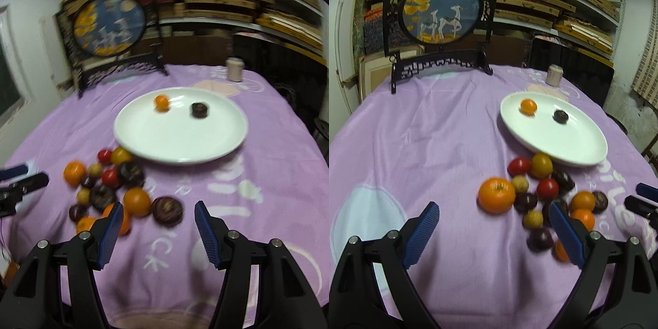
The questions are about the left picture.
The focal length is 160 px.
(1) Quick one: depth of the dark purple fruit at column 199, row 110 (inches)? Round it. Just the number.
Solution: 12
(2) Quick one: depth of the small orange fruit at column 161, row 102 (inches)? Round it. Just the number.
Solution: 13
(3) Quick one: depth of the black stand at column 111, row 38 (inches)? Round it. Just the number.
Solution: 17
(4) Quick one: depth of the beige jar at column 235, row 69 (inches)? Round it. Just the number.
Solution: 18
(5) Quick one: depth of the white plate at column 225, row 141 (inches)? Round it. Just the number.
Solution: 10
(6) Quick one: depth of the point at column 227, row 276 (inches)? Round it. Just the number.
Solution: 2
